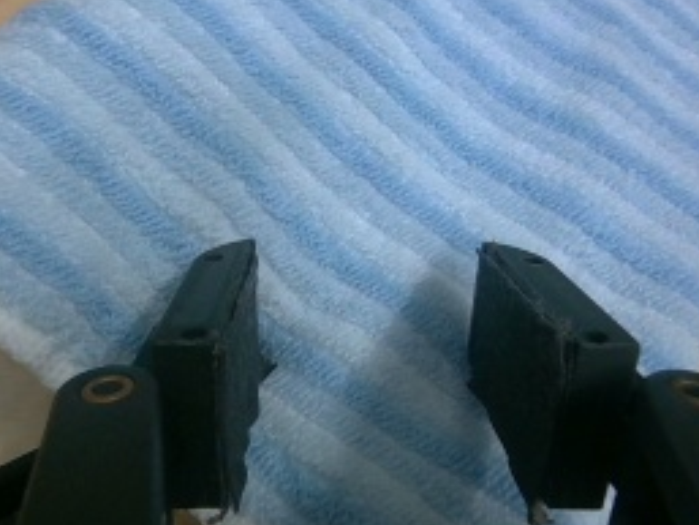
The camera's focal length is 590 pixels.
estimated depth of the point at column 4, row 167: 9.6 cm.
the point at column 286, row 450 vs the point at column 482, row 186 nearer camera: The point at column 286, row 450.
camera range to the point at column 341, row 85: 13.2 cm.
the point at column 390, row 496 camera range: 9.1 cm.
